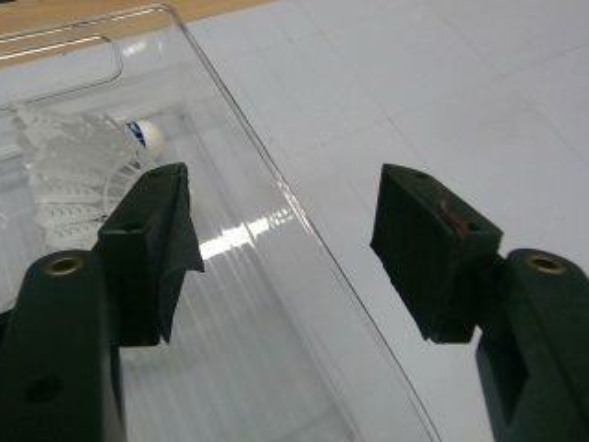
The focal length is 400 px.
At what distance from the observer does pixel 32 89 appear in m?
0.27

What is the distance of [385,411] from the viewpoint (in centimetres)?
21.2

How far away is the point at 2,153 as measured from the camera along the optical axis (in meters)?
0.24

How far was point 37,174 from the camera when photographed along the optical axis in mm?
178

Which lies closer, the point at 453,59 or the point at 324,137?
the point at 324,137

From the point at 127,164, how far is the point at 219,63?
0.15 metres

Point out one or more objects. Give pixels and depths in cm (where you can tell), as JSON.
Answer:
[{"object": "clear tray", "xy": [260, 304]}, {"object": "white shuttlecock", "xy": [70, 170], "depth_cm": 18.5}]

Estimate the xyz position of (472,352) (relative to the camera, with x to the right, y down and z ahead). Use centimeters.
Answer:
(10.1, 7.5, 23.6)

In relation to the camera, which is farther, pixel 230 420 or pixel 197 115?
pixel 197 115

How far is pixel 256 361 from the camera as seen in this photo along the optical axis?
212 millimetres

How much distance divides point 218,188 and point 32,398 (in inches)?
8.33

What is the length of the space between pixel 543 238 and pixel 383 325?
136 millimetres

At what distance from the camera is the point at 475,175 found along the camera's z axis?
298mm

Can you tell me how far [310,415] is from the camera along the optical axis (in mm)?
205

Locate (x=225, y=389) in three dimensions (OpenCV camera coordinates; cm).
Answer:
(-3.6, 8.7, 20.3)

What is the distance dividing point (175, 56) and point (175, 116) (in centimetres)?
6.1

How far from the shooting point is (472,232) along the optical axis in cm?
8.0

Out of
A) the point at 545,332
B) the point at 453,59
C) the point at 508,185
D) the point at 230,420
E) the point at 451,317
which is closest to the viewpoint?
the point at 545,332
